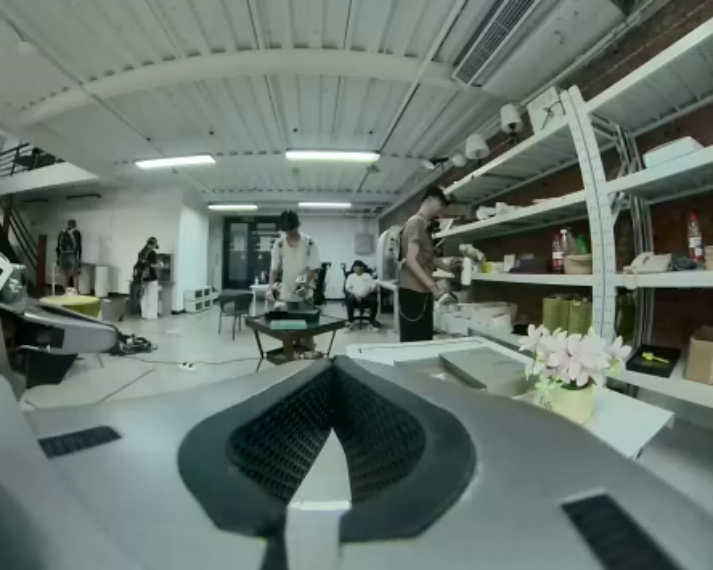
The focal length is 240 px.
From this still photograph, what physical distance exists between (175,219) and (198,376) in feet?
12.269

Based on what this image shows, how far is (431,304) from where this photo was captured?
185.2 centimetres

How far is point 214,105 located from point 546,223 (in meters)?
3.538

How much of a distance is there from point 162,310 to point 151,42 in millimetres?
4742

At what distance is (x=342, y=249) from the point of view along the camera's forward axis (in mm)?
5659

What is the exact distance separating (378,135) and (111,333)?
419.9 cm

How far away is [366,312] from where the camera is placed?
4.559 m

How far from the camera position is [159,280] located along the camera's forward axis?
403.2 centimetres

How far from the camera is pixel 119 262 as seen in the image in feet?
12.820

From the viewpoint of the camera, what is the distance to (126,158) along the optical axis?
269.4 cm

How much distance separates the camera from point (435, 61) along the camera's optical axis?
1580 mm

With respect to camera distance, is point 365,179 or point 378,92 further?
point 365,179

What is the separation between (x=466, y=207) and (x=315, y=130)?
218.0 cm

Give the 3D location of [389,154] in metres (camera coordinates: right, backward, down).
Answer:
(0.562, -3.526, -2.050)

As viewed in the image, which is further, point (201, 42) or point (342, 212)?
point (342, 212)

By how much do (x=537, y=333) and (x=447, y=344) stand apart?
55.3cm

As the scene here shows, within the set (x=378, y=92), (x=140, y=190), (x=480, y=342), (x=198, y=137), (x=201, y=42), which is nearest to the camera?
(x=480, y=342)

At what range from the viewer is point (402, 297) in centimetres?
186.9

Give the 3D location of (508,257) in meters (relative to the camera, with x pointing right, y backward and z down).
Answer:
(1.159, -1.721, -0.174)

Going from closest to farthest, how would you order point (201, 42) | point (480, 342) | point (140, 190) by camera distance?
point (480, 342), point (201, 42), point (140, 190)

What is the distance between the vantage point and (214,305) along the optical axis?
532.5cm

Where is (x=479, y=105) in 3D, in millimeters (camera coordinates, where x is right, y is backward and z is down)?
(1454, -2164, -1957)

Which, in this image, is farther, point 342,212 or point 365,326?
point 342,212
